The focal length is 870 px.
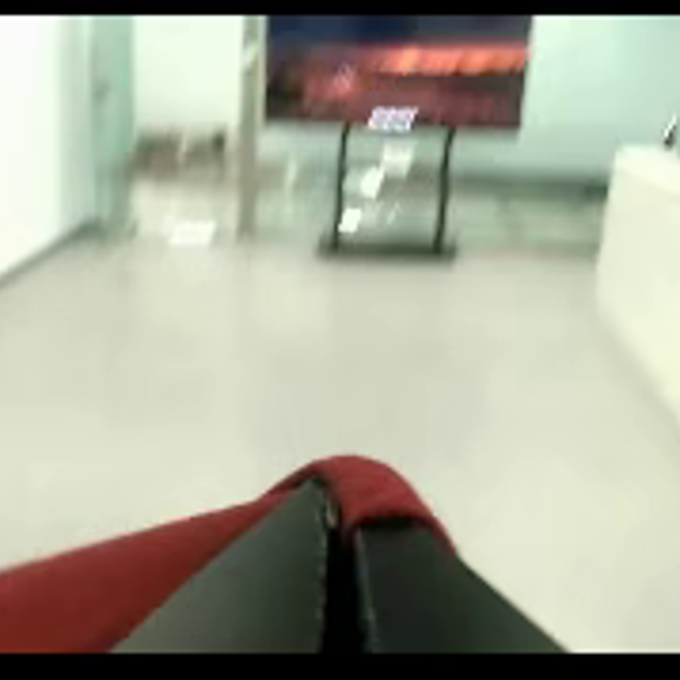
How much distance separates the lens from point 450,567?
0.397ft

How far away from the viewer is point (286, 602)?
0.354 feet

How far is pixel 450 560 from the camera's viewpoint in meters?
0.123

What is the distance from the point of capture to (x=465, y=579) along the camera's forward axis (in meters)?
0.118
